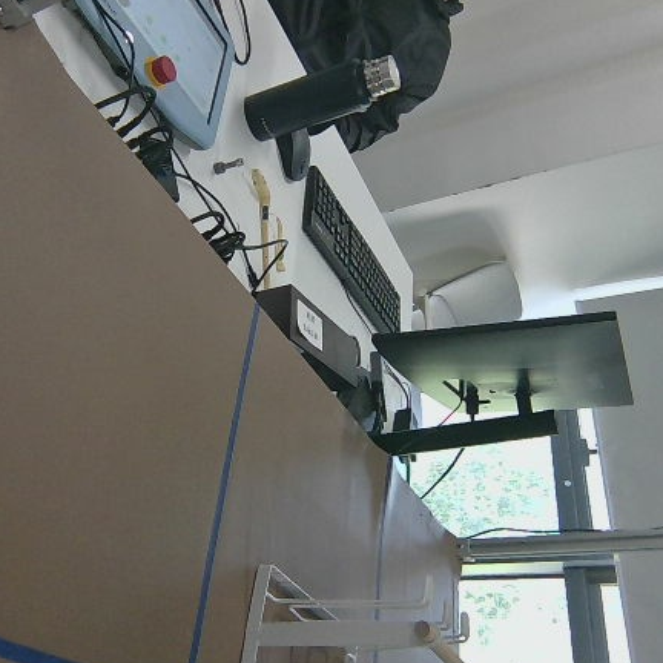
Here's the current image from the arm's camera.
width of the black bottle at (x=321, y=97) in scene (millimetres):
70
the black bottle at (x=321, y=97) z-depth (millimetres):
1021
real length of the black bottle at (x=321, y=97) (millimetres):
232
